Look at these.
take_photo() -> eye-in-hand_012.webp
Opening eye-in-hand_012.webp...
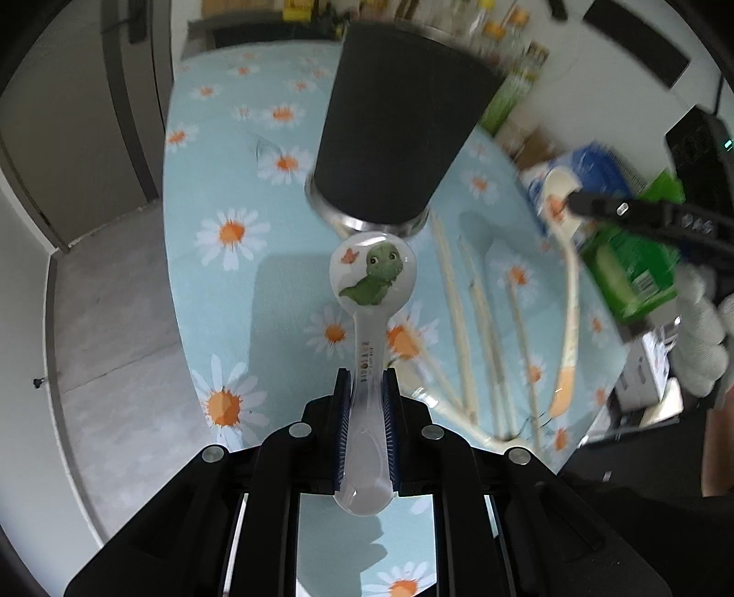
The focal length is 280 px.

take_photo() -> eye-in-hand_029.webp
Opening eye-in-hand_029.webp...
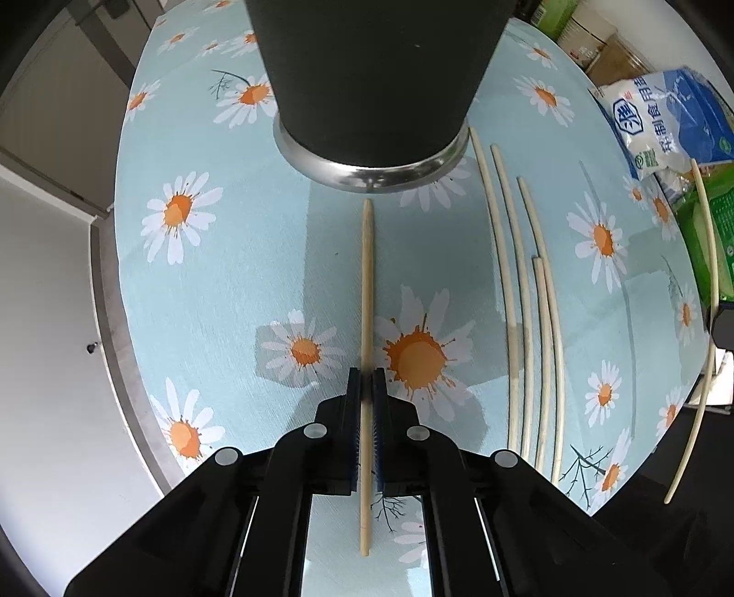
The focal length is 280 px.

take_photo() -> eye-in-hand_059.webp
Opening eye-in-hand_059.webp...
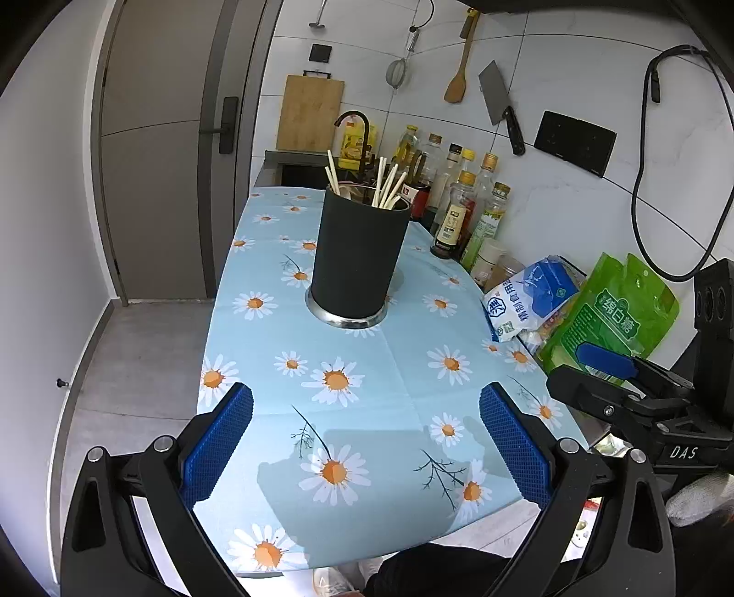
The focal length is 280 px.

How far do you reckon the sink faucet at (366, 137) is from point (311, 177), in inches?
approximately 11.7 inches
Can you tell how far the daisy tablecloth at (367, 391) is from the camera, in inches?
approximately 11.8 inches
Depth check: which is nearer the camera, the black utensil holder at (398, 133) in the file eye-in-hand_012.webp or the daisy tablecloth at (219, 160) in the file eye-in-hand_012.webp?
the black utensil holder
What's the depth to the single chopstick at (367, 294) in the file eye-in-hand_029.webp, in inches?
approximately 5.2 inches
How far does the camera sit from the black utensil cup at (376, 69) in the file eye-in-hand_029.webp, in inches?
approximately 2.7 inches
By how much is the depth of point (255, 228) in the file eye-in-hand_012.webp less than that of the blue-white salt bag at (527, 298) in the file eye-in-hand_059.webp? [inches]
8.5 inches
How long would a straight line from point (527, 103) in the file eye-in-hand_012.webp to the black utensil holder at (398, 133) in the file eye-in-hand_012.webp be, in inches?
approximately 15.9 inches
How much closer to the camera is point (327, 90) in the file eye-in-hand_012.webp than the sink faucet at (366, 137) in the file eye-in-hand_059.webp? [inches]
27.8 inches
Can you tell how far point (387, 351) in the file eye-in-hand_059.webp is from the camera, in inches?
approximately 14.0 inches
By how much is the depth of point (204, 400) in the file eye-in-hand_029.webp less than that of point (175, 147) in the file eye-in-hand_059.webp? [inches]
32.3 inches
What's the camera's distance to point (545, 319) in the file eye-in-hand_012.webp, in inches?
approximately 10.1 inches
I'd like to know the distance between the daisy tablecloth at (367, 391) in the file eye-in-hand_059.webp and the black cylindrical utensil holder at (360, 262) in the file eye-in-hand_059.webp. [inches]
approximately 5.7 inches
